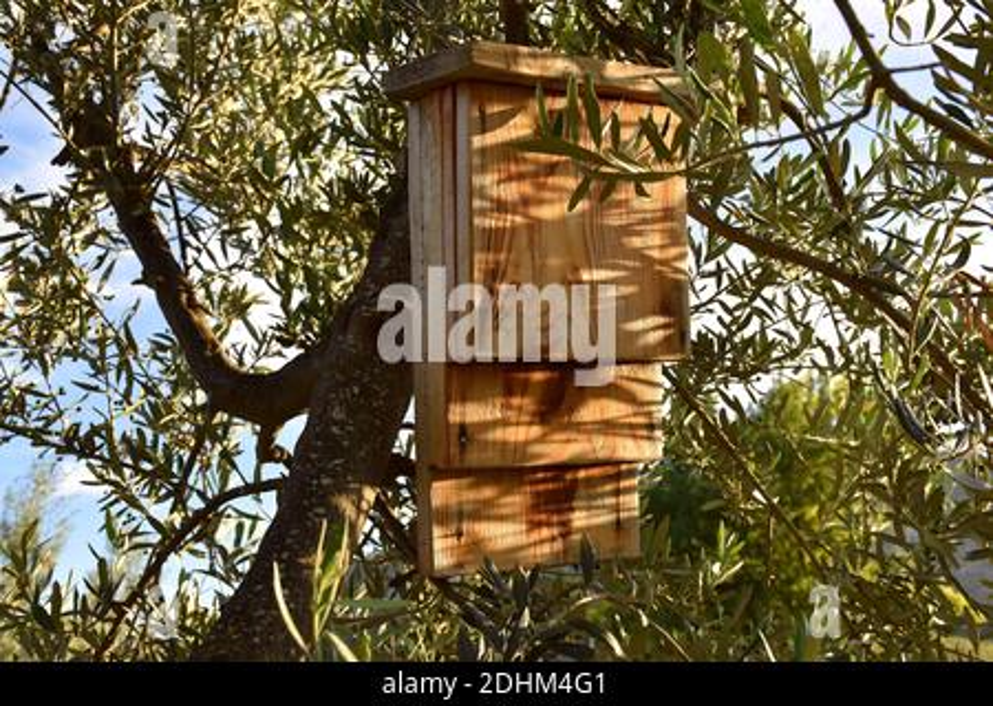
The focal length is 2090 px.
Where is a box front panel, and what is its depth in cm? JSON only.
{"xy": [579, 234], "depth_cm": 170.0}
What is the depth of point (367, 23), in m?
1.92
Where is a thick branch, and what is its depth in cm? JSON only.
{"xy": [327, 462], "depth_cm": 166.1}
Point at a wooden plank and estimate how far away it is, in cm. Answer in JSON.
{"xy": [422, 259], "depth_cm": 167.4}
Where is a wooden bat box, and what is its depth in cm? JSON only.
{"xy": [528, 232], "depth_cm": 166.9}
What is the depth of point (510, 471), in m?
1.74
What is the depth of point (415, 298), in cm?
167.1
